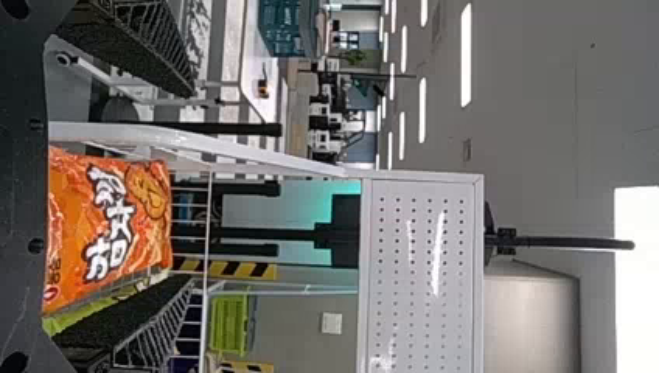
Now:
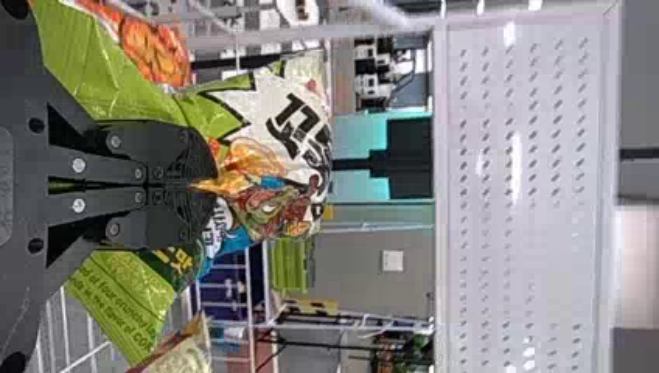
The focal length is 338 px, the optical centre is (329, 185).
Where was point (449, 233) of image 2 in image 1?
[367, 334]
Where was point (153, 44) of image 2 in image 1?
[147, 183]
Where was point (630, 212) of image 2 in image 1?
[536, 283]
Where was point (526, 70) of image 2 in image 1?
[423, 217]
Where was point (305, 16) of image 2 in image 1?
[265, 95]
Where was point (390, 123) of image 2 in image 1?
[335, 197]
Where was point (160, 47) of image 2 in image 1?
[152, 183]
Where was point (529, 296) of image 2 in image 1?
out of view
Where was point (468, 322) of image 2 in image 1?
out of view
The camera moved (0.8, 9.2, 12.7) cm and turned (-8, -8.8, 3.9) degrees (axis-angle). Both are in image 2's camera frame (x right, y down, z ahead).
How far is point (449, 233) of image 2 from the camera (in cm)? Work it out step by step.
Same point in image 1: (367, 334)
Lens distortion: small
With the camera's turn undone = (367, 334) rotated by (8, 8.8, -3.9) degrees = (426, 280)
Disparity in y = 280 - 233 = 47 px
Pixels from centre = 280 - 185 = 95 px
Depth = (focal length × move down - pixels from centre × move ahead) / disparity = (338 × 9.2 - 95 × 12.7) / 47 = (3109.6 - 1206.5) / 47 = 1903.1 / 47 = 40.5 cm
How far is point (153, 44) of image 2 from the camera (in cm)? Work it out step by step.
Same point in image 1: (147, 183)
Lens distortion: small
With the camera's turn undone = (147, 183) rotated by (8, 8.8, -3.9) degrees = (207, 147)
Disparity in y = 147 - 44 = 103 px
Pixels from centre = 147 - 185 = -38 px
Depth = (focal length × move down - pixels from centre × move ahead) / disparity = (338 × 9.2 - (-38) × 12.7) / 103 = (3109.6 - (-482.6)) / 103 = 3592.2 / 103 = 34.9 cm
